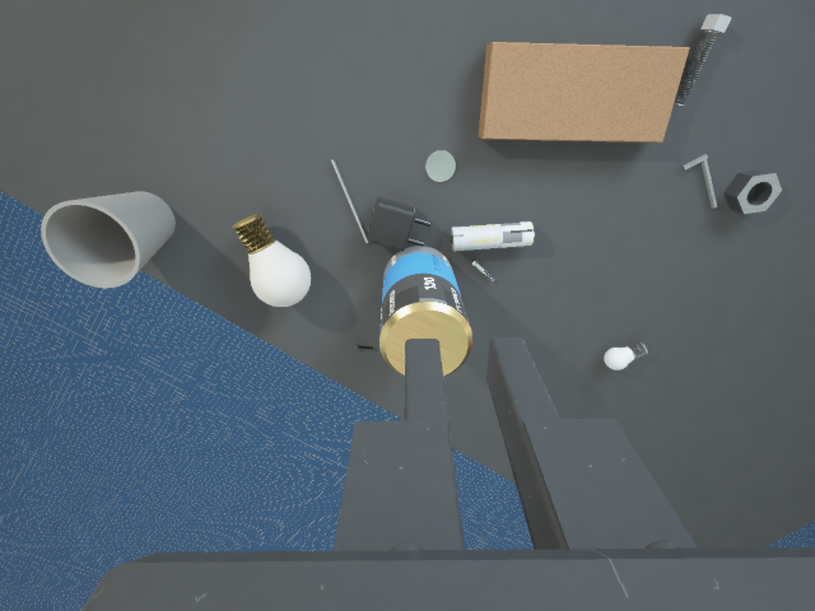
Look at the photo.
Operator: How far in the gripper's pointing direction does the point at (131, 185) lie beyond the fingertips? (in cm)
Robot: 25.0 centimetres
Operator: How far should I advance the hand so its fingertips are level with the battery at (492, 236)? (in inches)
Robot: 9.4 inches
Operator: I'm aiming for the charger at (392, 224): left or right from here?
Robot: Left
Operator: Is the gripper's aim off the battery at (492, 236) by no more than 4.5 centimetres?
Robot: No
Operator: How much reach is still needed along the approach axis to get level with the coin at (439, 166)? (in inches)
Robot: 10.0 inches
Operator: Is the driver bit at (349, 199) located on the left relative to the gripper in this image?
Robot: Yes
